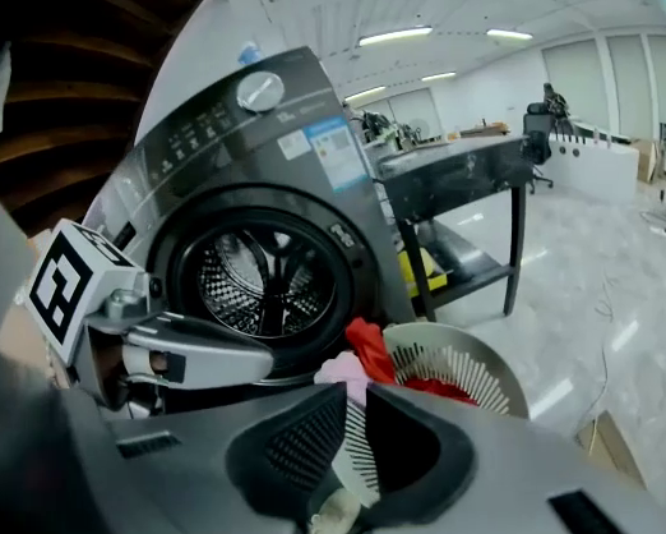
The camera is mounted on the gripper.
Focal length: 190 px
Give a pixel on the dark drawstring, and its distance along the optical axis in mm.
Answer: not in this picture
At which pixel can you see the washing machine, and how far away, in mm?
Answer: (325, 235), 339 mm
